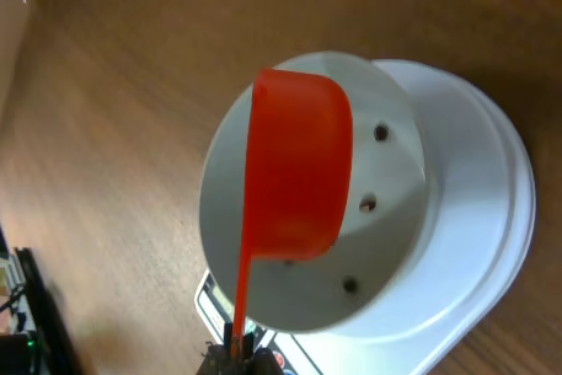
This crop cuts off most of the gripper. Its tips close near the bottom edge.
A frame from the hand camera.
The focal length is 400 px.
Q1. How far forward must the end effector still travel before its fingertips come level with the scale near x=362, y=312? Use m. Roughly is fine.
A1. Close to 0.04 m.

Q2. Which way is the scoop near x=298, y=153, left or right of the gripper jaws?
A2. Right, no doubt.

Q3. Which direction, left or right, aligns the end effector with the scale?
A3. I'm going with right.

